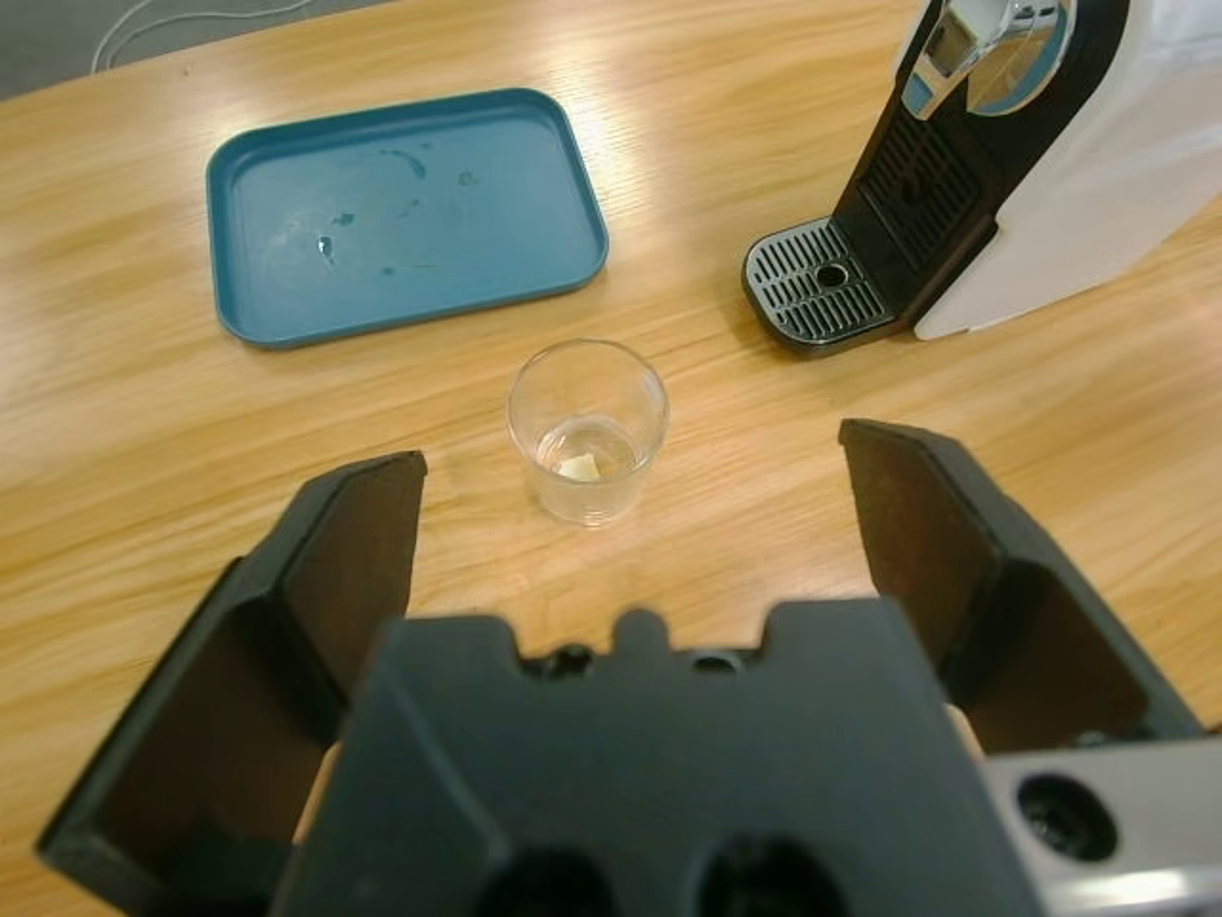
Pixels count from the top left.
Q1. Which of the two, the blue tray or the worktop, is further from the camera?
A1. In terms of distance to the camera, between the blue tray and the worktop the larger belongs to the blue tray.

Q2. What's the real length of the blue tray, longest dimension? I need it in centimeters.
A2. The estimated length of the blue tray is 24.3 cm.

